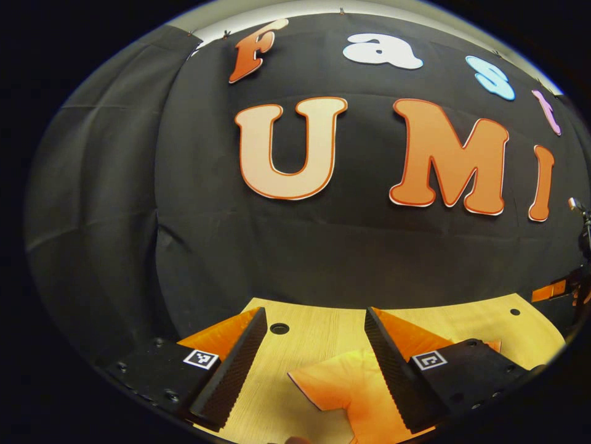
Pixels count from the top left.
How far back from the lens is the wooden table at (322,336)? I need it in metres. No need to be exact.
Answer:
approx. 0.46 metres
How far back from the lens is the point at (267,192)? I need it in metres. No need to be exact.
Answer:
approx. 0.55 metres
How far back from the lens is the point at (219,261)? I need it in metres. No need to be exact.
Answer:
approx. 0.60 metres
How far back from the lens is the point at (293,275)? I need it in metres. No need to be exact.
Answer:
approx. 0.59 metres
How far back from the lens is the point at (480,216)? I need it in metres. No need to be exact.
Answer:
approx. 0.36 metres
